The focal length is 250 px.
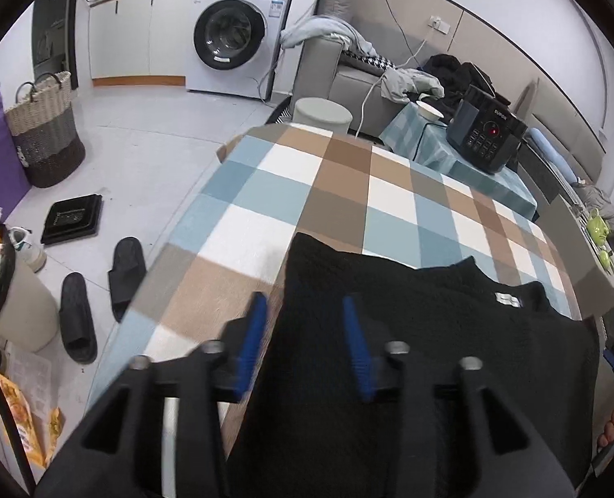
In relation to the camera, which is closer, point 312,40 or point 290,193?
point 290,193

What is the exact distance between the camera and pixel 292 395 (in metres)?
0.130

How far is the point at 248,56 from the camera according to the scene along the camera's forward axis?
109.9 cm

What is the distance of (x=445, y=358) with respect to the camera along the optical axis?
15.7 centimetres

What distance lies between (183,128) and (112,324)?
3.339 ft

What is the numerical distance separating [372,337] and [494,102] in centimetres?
84.7

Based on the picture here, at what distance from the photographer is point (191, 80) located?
129.1 cm

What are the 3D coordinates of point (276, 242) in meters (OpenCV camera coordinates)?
(-0.025, -0.005, 0.205)

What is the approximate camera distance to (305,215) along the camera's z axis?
0.756 ft

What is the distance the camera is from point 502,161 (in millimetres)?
639

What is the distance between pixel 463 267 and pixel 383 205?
0.361 ft

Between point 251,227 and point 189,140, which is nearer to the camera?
point 251,227

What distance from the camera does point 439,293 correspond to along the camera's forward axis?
196mm

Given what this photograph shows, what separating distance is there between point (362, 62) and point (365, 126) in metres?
0.395

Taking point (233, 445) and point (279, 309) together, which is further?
point (279, 309)

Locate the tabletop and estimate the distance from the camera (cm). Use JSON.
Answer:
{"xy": [312, 198], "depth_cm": 24.7}

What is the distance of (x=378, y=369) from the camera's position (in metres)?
0.072

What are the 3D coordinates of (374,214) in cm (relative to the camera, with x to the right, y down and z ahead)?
(7.0, -3.6, 25.5)

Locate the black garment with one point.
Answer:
(414,345)
